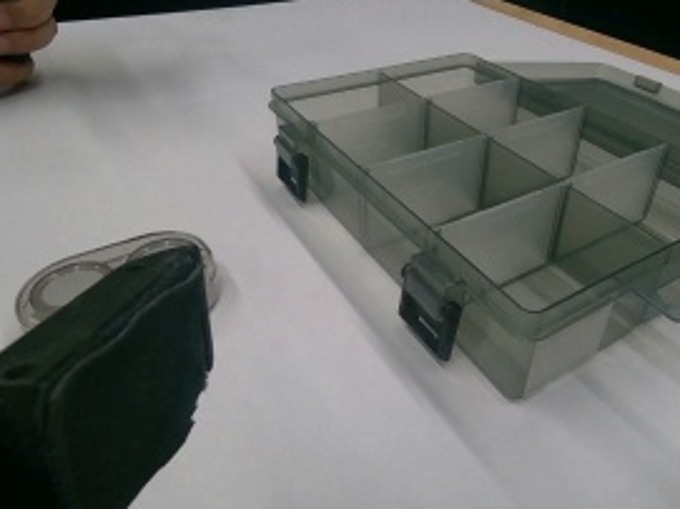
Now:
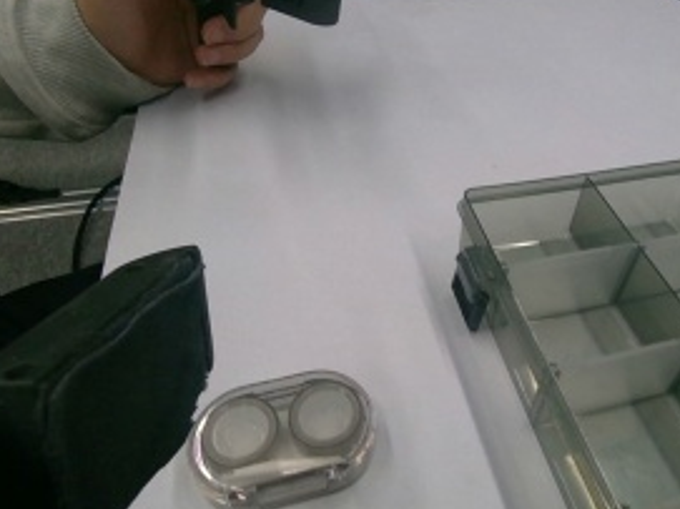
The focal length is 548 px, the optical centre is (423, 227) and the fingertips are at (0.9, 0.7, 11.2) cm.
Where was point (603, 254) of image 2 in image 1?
[400, 108]
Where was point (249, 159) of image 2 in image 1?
[58, 131]
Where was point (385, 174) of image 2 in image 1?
[202, 123]
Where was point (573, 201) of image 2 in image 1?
[374, 93]
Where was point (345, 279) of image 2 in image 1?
[173, 191]
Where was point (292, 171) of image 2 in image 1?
[106, 134]
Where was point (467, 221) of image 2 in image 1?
[280, 112]
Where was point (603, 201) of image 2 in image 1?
[400, 86]
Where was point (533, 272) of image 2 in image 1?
[341, 123]
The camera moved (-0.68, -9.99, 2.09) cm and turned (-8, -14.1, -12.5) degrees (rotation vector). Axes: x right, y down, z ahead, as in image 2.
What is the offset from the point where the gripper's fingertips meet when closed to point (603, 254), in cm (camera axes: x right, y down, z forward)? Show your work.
Same point in image 1: (400, 108)
Lens distortion: small
Without the rotation = (400, 108) rotated by (8, 14.1, 12.5) degrees = (575, 34)
Parallax in y = 34 - 254 = -220 px
Pixels from centre = 34 - 227 = -193 px
Depth = (focal length · move down - pixels from centre · move ahead) / parallax = (548 · (-9.99) - (-193) · 2.09) / (-220) = (-5474.52 - (-403.37)) / (-220) = -5071.15 / (-220) = 23.1 cm
Right of the camera = (x - centre x) · depth / focal length = (603 - 423) · 23.1 / 548 = 7.6 cm
Down from the camera = (y - centre y) · depth / focal length = (254 - 227) · 23.1 / 548 = 1.1 cm
Offset = (right, down, depth) - fingertips = (7.6, 1.1, 23.1) - (0.9, 0.7, 11.2) = (6.7, 0.4, 11.9) cm
Would the fingertips close on that exact spot? no
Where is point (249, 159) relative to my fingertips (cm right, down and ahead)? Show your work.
Same point in image 1: (58, 131)
Lens distortion: small
Without the rotation = (58, 131) rotated by (8, 14.1, 12.5) degrees = (251, 8)
Parallax in y = 8 - 159 = -151 px
Pixels from centre = 8 - 227 = -219 px
Depth = (focal length · move down - pixels from centre · move ahead) / parallax = (548 · (-9.99) - (-219) · 2.09) / (-151) = (-5474.52 - (-457.71)) / (-151) = -5016.81 / (-151) = 33.2 cm
Right of the camera = (x - centre x) · depth / focal length = (249 - 423) · 33.2 / 548 = -10.5 cm
Down from the camera = (y - centre y) · depth / focal length = (159 - 227) · 33.2 / 548 = -4.1 cm
Offset = (right, down, depth) - fingertips = (-10.5, -4.1, 33.2) - (0.9, 0.7, 11.2) = (-11.4, -4.8, 22.0) cm
Would the fingertips close on that exact spot? no
